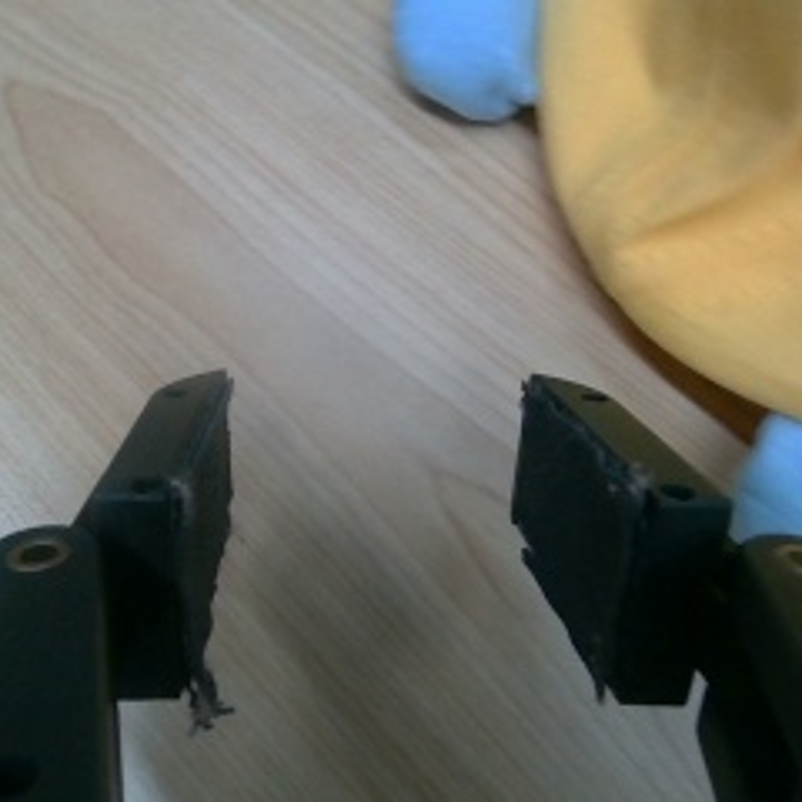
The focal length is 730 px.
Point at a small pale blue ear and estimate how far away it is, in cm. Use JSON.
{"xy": [462, 41], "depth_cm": 14.6}
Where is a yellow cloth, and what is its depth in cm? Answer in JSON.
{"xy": [780, 131], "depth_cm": 11.5}
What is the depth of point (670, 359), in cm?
13.7
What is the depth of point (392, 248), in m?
0.147
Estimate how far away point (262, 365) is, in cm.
13.6
